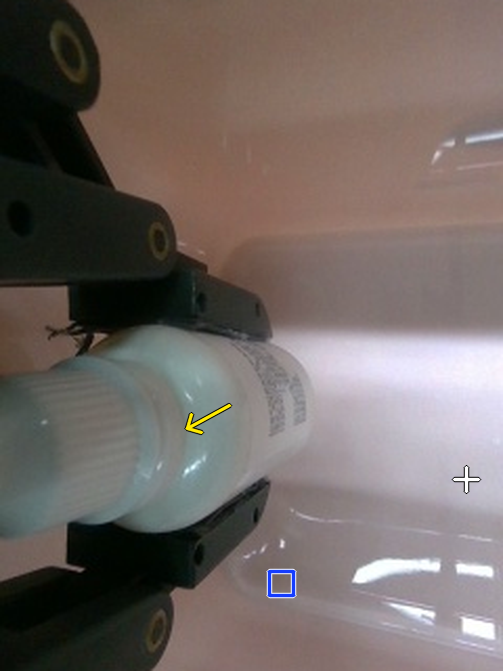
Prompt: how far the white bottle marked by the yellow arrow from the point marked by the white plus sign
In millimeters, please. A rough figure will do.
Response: 121 millimeters

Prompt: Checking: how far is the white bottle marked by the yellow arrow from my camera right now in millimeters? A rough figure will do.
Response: 68 millimeters

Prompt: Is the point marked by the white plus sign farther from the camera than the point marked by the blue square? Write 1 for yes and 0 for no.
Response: 0

